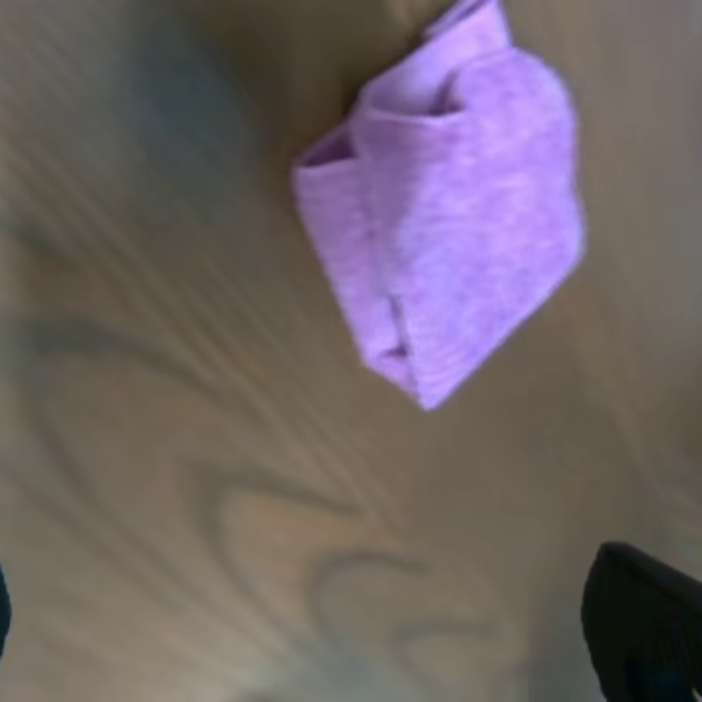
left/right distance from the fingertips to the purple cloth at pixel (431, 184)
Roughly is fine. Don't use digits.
six centimetres to the right
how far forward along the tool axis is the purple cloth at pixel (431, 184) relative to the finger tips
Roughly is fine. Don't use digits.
twenty centimetres
